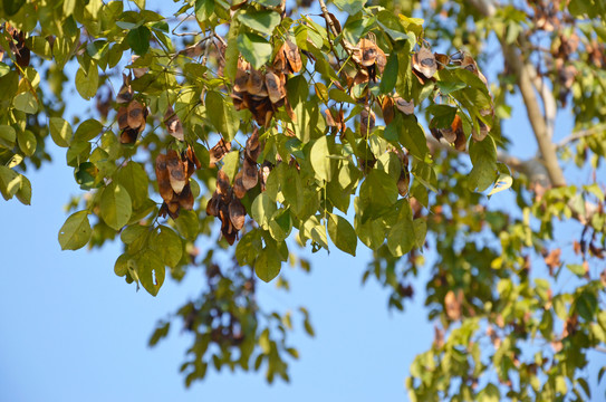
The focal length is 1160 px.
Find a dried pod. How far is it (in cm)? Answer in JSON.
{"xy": [163, 179], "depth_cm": 153.6}
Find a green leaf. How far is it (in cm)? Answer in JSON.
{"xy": [482, 164], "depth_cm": 148.3}
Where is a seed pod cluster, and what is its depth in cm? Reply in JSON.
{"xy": [266, 85], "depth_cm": 136.0}
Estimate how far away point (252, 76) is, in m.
1.354
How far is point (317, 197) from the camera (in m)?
1.526
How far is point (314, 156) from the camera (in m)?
1.400
